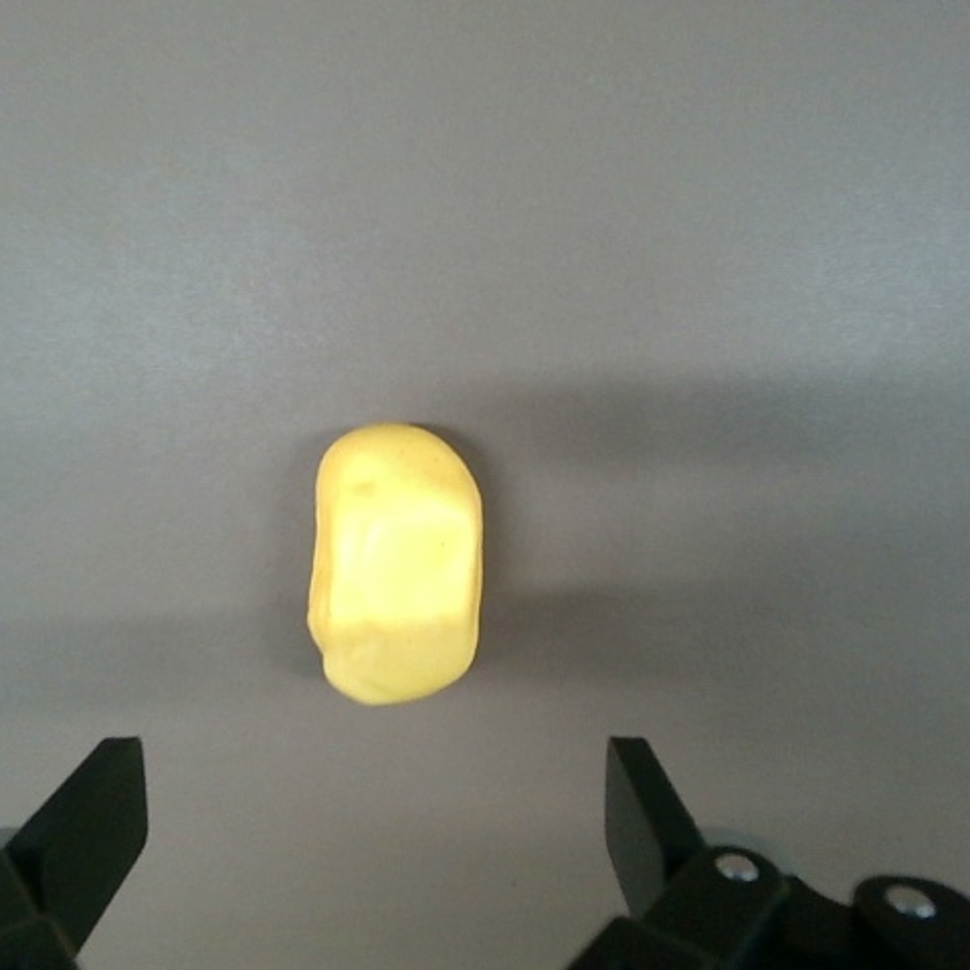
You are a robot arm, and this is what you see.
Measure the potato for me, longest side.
8.5 centimeters
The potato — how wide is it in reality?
5.1 centimeters
